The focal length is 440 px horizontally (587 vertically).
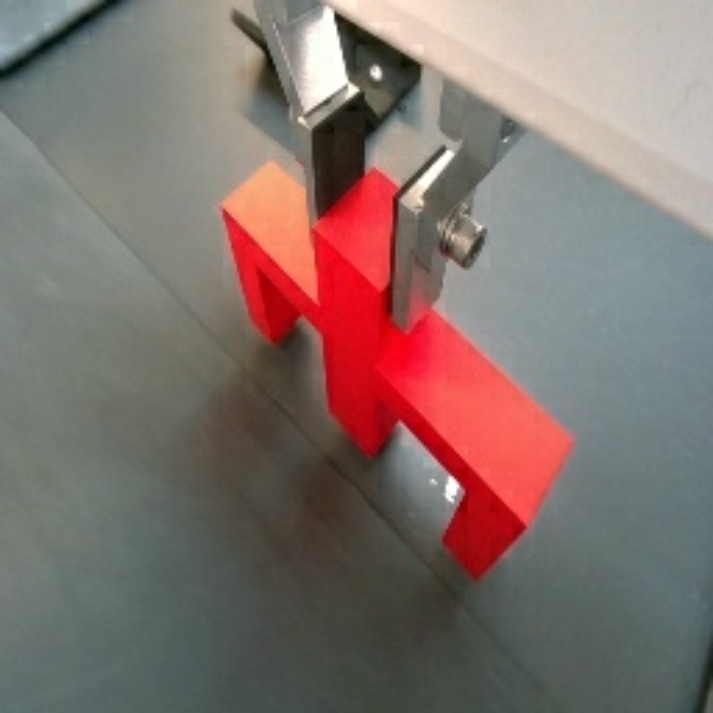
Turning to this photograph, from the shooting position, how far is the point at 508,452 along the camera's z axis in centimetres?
15.1

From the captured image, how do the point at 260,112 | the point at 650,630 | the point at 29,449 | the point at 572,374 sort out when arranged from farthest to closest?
the point at 260,112, the point at 572,374, the point at 650,630, the point at 29,449

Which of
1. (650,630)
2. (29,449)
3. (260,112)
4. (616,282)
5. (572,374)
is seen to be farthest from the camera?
(260,112)

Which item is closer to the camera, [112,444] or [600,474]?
[112,444]

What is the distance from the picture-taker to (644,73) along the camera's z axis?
0.184 ft

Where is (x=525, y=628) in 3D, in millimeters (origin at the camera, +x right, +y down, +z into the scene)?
(81, 94, 199)

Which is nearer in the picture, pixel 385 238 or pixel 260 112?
pixel 385 238

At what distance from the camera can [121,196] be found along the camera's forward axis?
30.7 centimetres

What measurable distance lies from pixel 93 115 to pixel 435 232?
337mm

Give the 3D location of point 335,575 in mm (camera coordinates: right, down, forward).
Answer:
(-5, 64, 170)

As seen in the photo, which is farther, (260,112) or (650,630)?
(260,112)

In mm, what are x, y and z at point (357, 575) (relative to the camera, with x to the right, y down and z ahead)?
(4, 67, 176)

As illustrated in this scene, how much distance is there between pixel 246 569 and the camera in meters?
0.15

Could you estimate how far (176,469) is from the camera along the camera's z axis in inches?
6.56

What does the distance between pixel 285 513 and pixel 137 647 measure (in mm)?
71

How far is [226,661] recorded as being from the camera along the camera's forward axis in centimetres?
12.5

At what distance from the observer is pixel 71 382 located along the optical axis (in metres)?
0.17

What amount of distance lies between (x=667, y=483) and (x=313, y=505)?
0.18m

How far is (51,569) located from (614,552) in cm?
23.3

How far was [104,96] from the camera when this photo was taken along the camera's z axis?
34.9cm

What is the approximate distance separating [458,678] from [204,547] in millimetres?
102

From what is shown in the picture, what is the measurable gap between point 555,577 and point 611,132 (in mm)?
189

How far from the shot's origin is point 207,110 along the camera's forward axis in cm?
34.1
